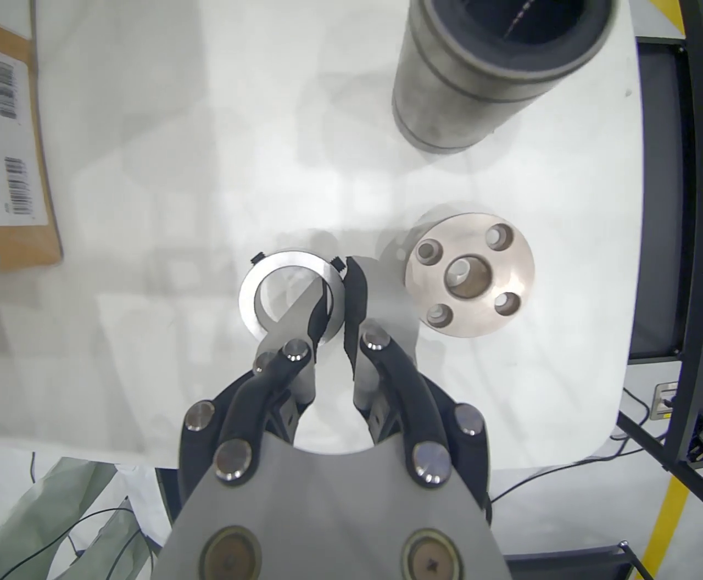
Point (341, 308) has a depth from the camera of 129 mm.
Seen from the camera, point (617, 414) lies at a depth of 143 mm.
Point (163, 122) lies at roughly 139 mm from the camera.
